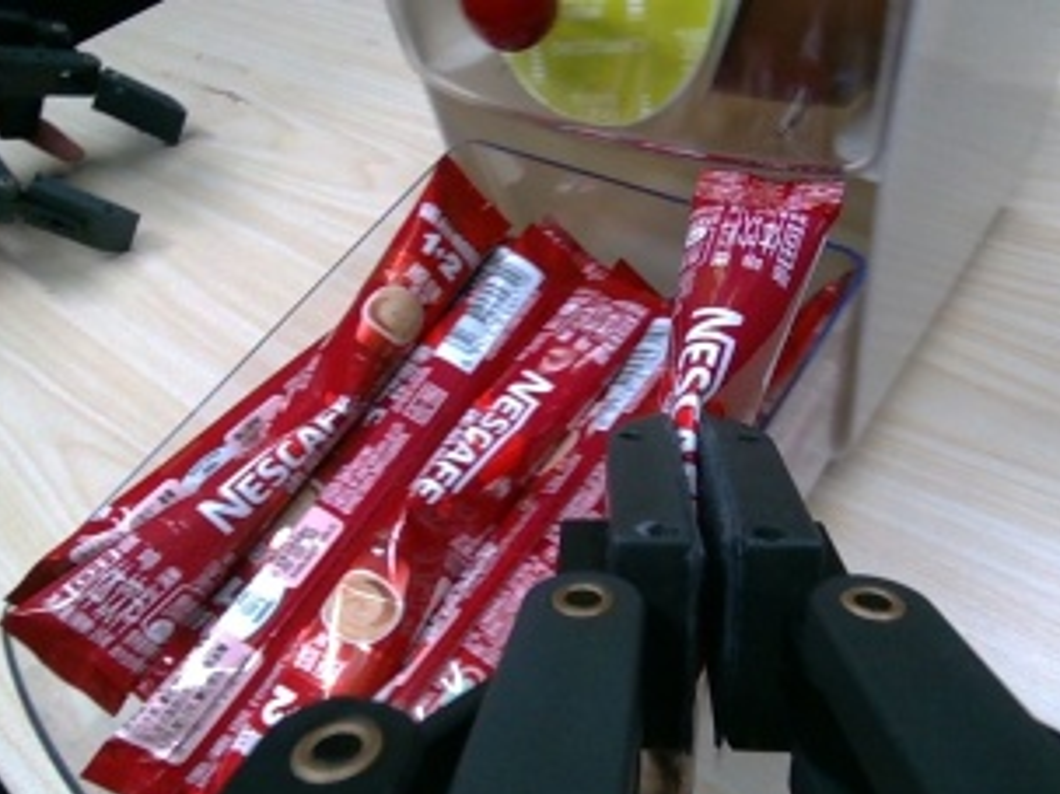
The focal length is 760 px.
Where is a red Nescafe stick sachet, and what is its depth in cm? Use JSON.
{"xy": [96, 624], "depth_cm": 14.1}
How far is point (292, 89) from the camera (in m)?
0.427
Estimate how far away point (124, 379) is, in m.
0.292
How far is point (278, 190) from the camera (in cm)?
36.2
